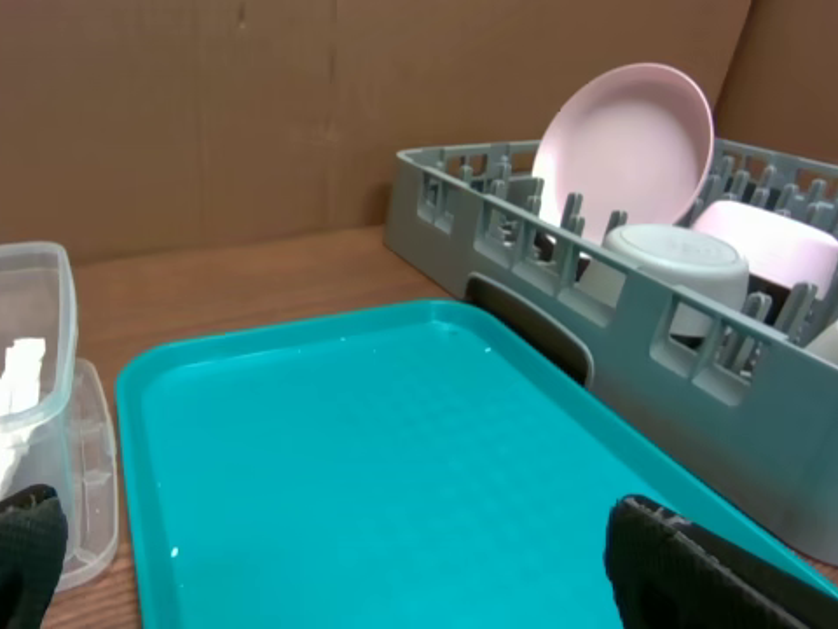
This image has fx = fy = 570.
In this picture, the smaller white dish at (683, 255) is left of the gripper or right? -> right
How far forward, along the gripper's axis, is the smaller white dish at (683, 255) from the tips of the jaws? -> 0.318 m
